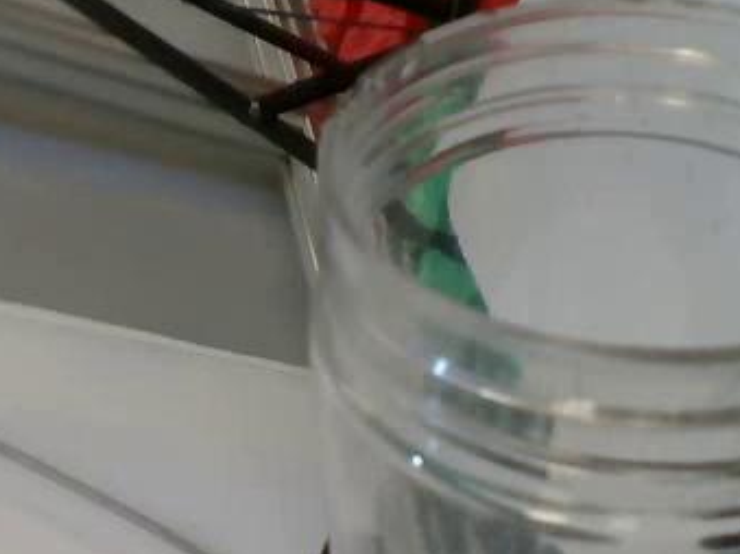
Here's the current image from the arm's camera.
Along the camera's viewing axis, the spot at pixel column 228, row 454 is 89.8cm out.
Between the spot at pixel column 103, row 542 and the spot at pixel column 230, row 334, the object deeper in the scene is the spot at pixel column 230, row 334.
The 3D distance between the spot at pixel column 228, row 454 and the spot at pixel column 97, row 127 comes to 36.1cm.
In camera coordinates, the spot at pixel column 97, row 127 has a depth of 112.2cm.
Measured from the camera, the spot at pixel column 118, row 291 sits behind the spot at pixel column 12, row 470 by 18.2cm.
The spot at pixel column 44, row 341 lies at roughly 90.1cm from the camera.
